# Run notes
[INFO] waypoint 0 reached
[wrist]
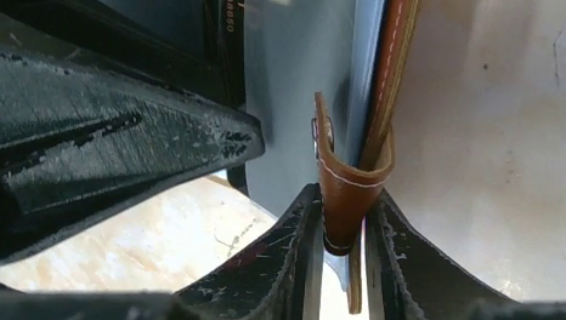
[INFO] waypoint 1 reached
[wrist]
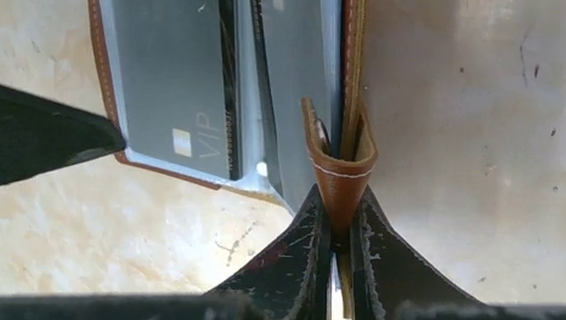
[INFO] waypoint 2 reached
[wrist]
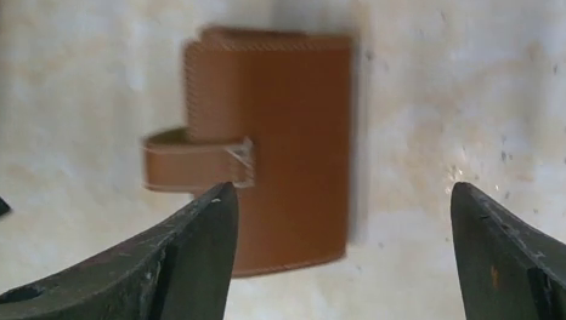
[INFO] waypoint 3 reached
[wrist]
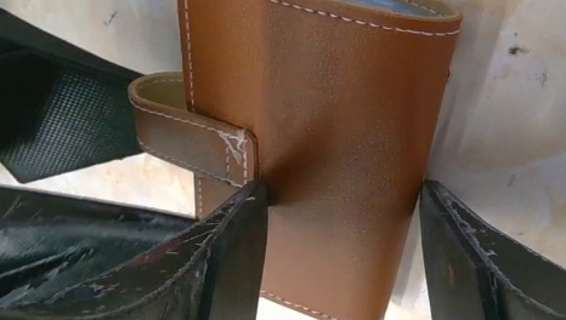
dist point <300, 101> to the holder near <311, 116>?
approx. 5 mm
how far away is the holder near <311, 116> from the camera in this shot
approx. 134 mm
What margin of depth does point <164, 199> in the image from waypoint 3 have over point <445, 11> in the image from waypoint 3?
approx. 130 mm
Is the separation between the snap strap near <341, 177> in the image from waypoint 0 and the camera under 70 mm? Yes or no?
no
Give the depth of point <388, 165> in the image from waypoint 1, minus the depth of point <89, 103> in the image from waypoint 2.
-150 mm
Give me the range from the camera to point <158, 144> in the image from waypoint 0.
approx. 148 mm
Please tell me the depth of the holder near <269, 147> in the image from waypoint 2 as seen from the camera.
approx. 225 mm
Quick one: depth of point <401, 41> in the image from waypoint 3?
approx. 113 mm
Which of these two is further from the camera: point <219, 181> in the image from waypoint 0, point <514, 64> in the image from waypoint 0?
point <219, 181> in the image from waypoint 0
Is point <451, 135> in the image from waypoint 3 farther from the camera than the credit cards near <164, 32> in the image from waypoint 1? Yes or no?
no
